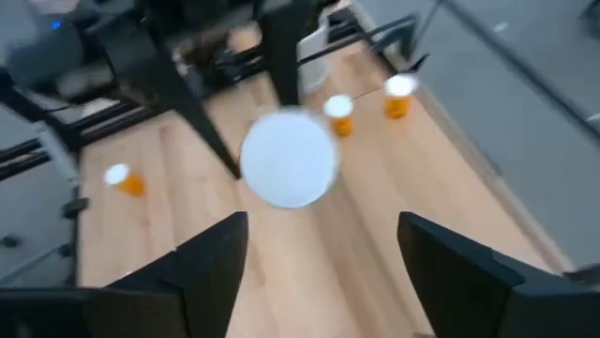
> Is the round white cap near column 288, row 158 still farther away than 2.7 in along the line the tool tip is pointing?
Nope.
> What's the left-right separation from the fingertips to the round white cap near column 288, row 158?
Left by 0.6 in.
